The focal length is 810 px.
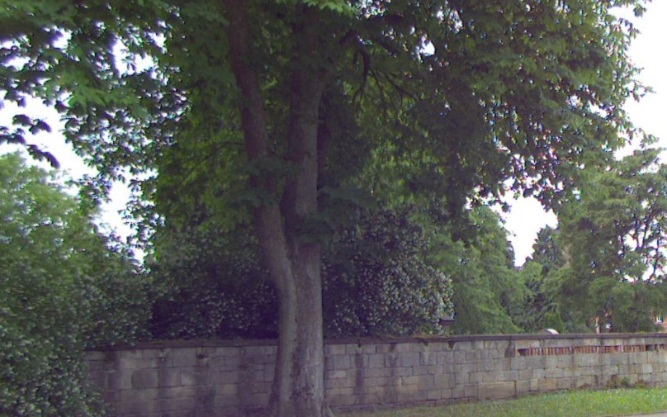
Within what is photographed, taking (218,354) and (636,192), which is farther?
(636,192)

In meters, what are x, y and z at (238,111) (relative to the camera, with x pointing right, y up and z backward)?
(-1.39, 1.40, -13.02)

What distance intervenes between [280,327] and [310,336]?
505 millimetres

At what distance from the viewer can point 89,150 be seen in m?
17.4

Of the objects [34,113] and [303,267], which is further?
[303,267]

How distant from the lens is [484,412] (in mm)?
12954

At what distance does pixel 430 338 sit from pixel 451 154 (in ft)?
11.8

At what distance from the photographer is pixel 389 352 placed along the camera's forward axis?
15591 millimetres

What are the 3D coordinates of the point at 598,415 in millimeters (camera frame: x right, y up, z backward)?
(4306, -3229, -12614)

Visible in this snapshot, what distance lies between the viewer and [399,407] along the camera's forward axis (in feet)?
45.3

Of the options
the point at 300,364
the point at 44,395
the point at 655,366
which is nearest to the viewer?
the point at 44,395

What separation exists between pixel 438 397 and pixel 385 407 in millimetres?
1903

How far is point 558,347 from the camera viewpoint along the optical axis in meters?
17.4

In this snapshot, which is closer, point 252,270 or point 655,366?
point 252,270

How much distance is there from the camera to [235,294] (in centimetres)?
1552

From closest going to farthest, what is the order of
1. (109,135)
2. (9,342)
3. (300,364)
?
(9,342) → (300,364) → (109,135)

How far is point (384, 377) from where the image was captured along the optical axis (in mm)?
15485

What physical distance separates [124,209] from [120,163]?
131cm

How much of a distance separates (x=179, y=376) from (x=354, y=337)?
327 centimetres

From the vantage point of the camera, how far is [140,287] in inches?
594

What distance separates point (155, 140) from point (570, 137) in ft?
29.2

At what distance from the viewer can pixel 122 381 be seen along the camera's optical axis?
13.7 metres

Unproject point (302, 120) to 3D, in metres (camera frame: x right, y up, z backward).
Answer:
(-0.46, 1.36, -13.66)
